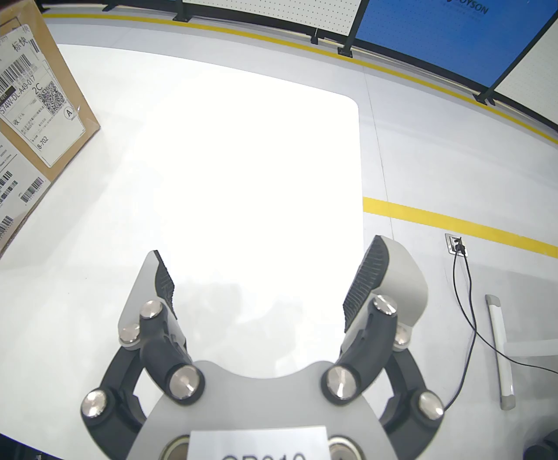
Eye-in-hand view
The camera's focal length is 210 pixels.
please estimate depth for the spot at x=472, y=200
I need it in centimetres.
around 123.9 cm

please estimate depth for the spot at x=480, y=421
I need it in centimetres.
around 66.7 cm

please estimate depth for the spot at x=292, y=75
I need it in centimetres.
around 157.6 cm

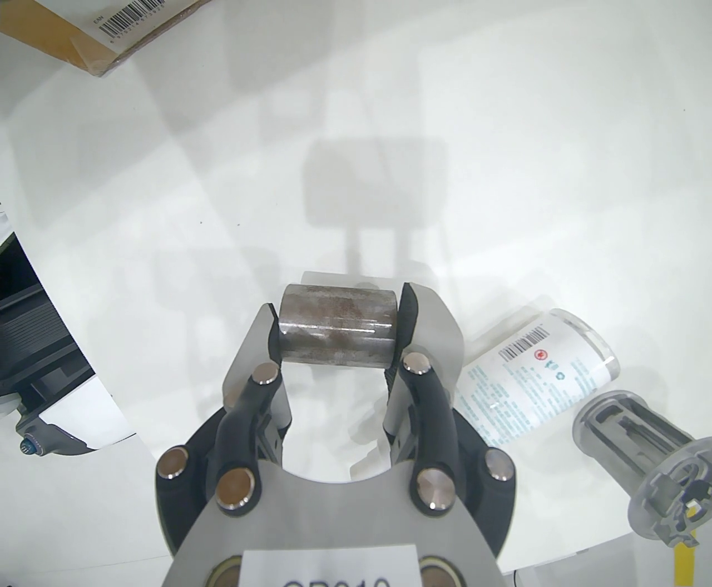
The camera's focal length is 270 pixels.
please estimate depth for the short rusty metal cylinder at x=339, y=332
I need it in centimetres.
around 11.0 cm

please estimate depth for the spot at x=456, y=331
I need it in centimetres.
around 9.7 cm

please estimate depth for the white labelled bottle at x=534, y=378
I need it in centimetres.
around 10.9 cm

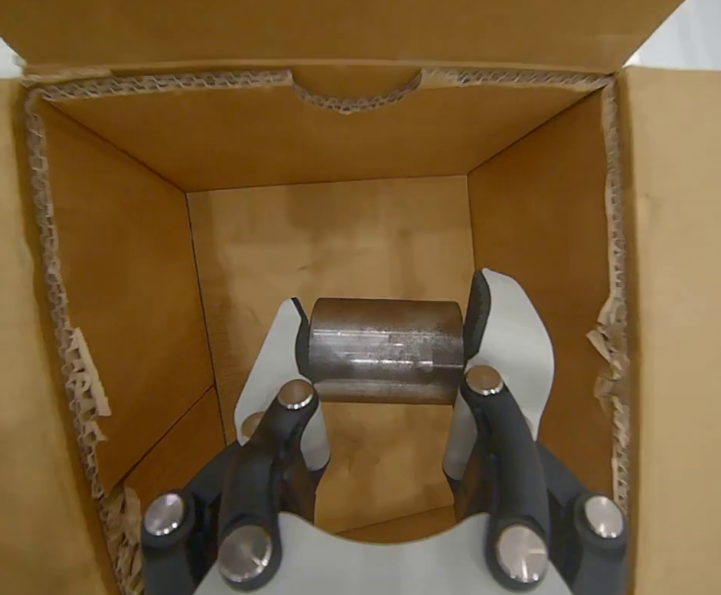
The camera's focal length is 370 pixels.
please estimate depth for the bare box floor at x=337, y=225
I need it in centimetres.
around 29.6 cm

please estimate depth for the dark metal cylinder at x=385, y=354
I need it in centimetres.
around 10.9 cm

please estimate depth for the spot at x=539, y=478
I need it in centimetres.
around 6.5 cm

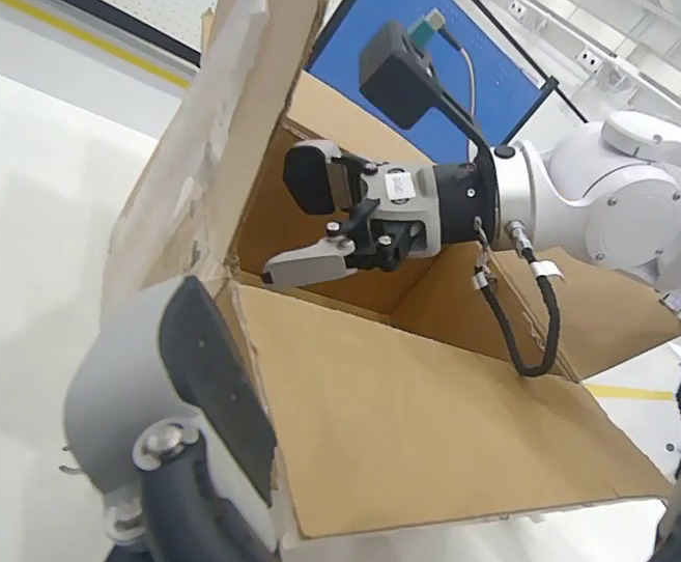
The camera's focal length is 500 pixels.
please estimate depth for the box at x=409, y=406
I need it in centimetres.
around 21.5 cm

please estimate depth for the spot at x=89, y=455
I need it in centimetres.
around 9.1 cm

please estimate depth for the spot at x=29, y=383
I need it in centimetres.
around 32.9 cm

